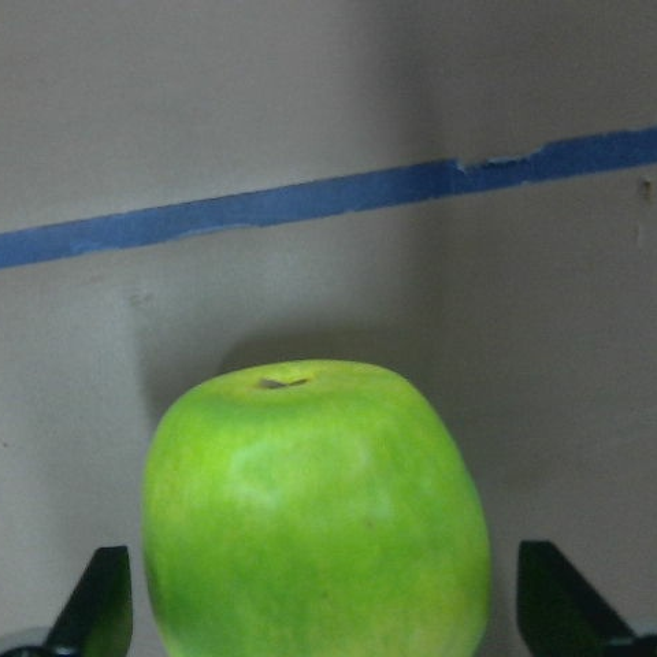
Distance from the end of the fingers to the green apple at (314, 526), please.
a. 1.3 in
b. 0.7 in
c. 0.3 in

a

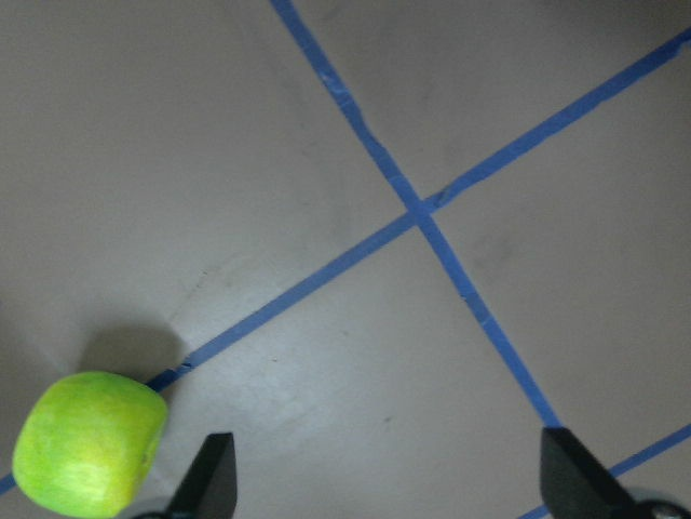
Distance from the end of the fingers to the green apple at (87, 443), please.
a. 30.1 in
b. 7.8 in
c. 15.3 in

b

